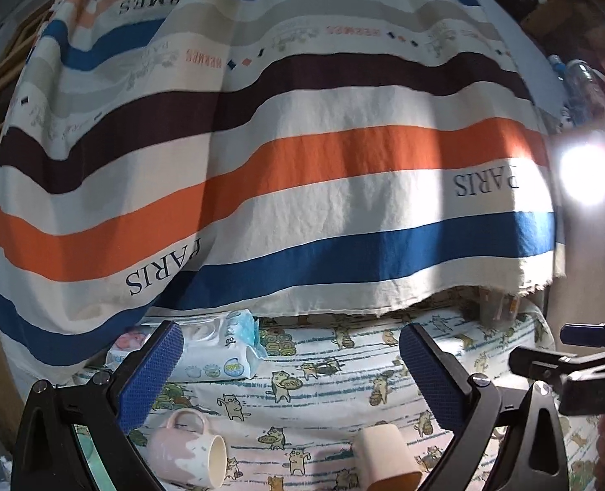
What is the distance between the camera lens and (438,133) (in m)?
0.335

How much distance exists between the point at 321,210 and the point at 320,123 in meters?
0.117

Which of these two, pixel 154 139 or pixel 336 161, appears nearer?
pixel 154 139

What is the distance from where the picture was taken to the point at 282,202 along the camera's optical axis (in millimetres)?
317

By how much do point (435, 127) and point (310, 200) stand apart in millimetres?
235

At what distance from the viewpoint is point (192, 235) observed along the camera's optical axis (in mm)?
326

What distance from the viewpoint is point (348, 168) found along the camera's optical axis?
32.6 centimetres

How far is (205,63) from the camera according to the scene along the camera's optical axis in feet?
0.900

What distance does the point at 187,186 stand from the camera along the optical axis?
0.300 m

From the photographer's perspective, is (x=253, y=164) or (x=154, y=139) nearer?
(x=154, y=139)

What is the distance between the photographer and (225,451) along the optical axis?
26.8 centimetres

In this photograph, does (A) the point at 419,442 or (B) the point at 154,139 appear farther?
(A) the point at 419,442

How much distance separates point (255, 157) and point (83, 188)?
233 millimetres

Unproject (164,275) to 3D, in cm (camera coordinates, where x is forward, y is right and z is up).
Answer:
(30.8, -18.3, -4.0)

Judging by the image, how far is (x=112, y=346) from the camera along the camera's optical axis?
0.253 metres

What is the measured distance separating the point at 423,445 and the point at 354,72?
22.14 inches

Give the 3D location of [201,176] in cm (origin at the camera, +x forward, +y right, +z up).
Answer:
(31.9, -13.5, 9.3)

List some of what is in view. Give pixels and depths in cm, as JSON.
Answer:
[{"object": "pink-and-white mug", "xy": [188, 451], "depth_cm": 21.1}]
